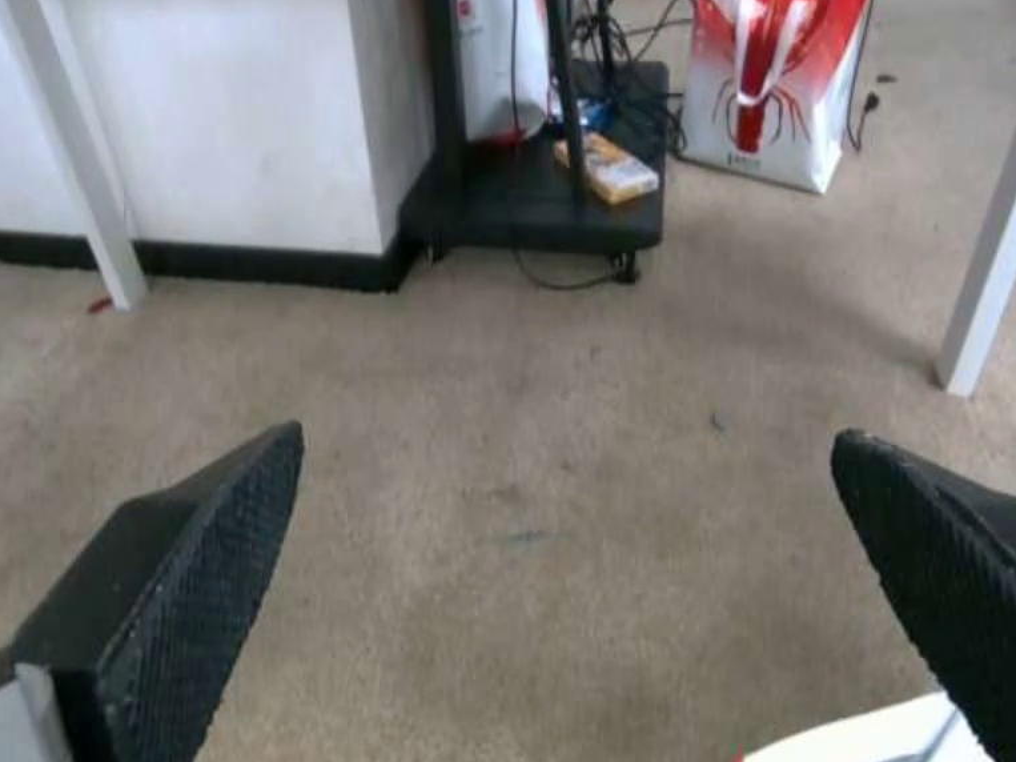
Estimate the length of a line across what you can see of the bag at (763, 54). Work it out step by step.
Real size ≈ 27.3 cm
Edge pixels: (692, 43), (854, 70)
Apparent size = √((854 − 692)² + (70 − 43)²) = 164 px
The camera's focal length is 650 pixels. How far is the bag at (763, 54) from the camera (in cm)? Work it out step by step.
Depth = focal length × real size ÷ apparent size = 650 × 27.3 ÷ 164 = 108.2 cm
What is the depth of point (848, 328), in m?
0.891
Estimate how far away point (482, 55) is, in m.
1.002
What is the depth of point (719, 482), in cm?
71.3
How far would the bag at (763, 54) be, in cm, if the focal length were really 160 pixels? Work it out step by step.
Depth = focal length × real size ÷ apparent size = 160 × 27.3 ÷ 164 = 26.6 cm
